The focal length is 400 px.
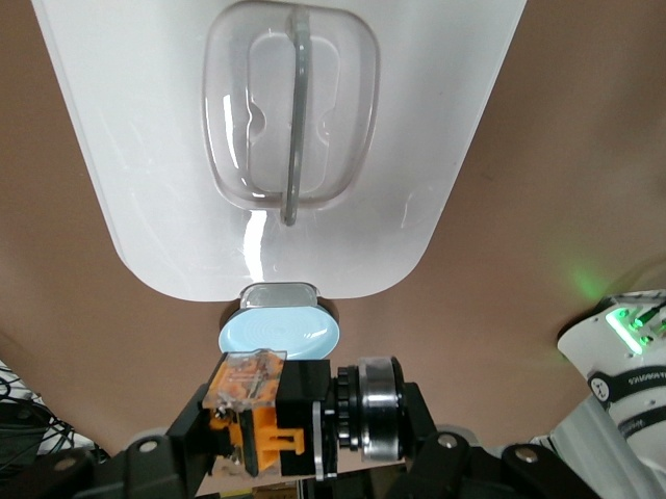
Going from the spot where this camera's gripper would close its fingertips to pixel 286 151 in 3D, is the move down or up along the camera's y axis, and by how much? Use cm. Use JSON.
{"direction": "up", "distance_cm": 12.1}

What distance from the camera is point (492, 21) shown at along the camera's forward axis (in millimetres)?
210

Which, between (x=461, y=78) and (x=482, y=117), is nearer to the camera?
(x=461, y=78)

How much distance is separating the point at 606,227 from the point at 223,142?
570 millimetres

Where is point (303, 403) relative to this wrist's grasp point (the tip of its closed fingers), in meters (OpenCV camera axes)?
(0.000, -0.008, -0.027)

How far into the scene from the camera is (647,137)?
475mm

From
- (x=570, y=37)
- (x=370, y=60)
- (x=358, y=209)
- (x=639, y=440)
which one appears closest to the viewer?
(x=370, y=60)

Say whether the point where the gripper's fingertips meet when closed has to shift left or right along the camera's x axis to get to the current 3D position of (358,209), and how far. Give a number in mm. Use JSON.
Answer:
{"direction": "right", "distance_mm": 27}

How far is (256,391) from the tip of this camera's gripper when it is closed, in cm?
2.9

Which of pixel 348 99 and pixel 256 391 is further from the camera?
pixel 348 99

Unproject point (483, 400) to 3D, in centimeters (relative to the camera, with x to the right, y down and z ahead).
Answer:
(35.4, 35.8, 95.8)

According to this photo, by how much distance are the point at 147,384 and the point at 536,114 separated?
2.333ft

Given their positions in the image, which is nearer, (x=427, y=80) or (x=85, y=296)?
(x=427, y=80)

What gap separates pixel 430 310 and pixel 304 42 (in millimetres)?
529

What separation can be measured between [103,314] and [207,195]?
0.397 metres

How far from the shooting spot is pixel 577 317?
74.6 centimetres

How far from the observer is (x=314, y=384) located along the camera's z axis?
0.146m

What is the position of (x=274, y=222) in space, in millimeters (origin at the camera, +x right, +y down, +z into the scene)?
(-43, -20, 282)

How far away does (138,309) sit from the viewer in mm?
556

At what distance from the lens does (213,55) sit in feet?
0.663

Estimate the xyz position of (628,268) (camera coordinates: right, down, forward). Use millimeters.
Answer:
(483, 29, 658)

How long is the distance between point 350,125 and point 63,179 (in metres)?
0.326

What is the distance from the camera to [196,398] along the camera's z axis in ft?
0.461

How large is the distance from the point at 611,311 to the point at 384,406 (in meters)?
0.739

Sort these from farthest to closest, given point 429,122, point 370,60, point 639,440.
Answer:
point 639,440 > point 429,122 > point 370,60

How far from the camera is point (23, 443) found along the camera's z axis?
0.738m

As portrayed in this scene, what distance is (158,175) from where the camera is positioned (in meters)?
0.243
